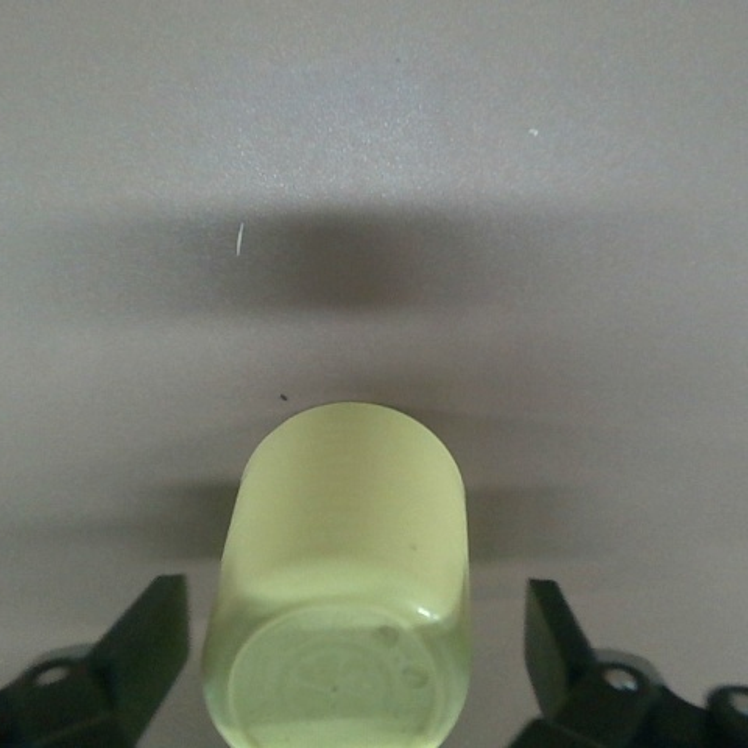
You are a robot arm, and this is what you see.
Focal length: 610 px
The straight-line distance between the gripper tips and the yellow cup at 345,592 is 2.0 inches.
